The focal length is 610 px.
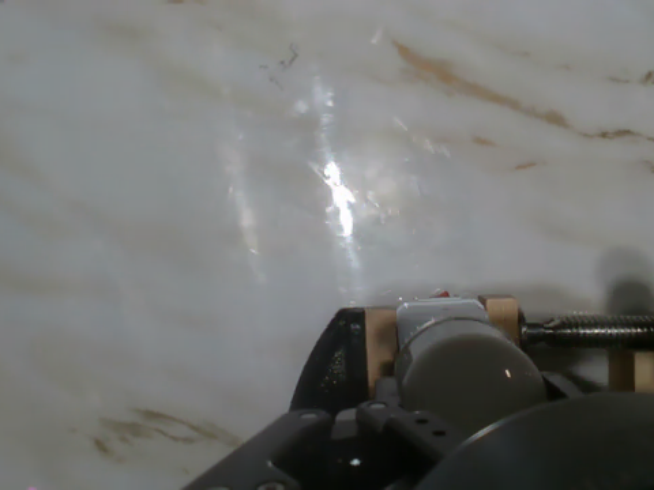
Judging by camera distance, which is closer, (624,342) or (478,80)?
(624,342)

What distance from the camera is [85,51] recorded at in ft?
1.059

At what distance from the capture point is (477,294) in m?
0.305

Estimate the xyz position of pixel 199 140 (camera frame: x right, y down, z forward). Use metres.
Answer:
(-0.064, -0.053, 0.317)

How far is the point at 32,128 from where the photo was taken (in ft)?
1.061

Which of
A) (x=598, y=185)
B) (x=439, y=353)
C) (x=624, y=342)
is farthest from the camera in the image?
(x=598, y=185)

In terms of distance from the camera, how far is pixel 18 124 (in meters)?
0.324

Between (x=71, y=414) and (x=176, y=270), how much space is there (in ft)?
0.290

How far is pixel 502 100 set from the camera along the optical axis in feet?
1.005

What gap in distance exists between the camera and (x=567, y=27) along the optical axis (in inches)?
12.00

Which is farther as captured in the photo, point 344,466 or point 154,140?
point 154,140

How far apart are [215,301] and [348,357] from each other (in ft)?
0.246

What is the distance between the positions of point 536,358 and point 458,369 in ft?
0.442

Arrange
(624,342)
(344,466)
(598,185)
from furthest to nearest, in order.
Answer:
(598,185), (624,342), (344,466)

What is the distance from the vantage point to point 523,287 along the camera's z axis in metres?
0.303

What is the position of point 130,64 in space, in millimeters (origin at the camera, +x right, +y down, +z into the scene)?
(-100, -92, 321)

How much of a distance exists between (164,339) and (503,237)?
0.178m

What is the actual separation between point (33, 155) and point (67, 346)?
0.098 m

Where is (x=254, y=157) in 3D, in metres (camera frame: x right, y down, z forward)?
(-0.037, -0.045, 0.315)

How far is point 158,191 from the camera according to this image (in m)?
0.318

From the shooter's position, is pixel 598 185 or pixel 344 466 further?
pixel 598 185

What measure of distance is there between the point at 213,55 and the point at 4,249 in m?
0.144

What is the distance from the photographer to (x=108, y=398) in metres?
0.315
